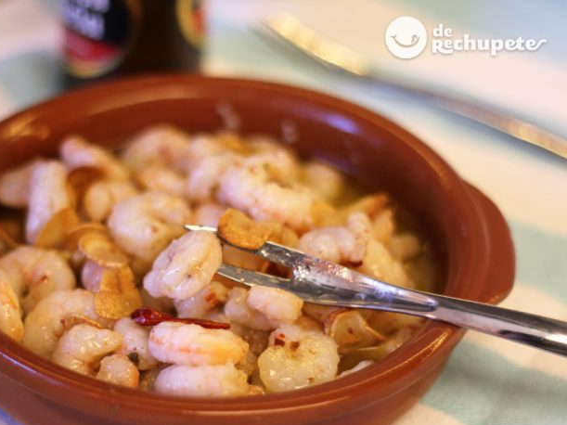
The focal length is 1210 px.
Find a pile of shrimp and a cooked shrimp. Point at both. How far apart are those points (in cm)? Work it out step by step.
Pile of shrimp: at (159, 266), depth ≈ 33.2 cm
Cooked shrimp: at (194, 344), depth ≈ 30.8 cm
Difference across the image ≈ 2.2 cm
Depth difference = 33.2 - 30.8 = 2.4 cm
Total distance = sqrt(difference across the image^2 + depth difference^2) = sqrt(2.2^2 + 2.4^2) = 3.3 cm
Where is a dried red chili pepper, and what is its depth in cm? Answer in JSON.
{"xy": [163, 316], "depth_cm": 33.0}
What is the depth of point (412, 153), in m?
0.385
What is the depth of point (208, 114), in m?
0.424
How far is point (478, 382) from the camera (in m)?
0.354
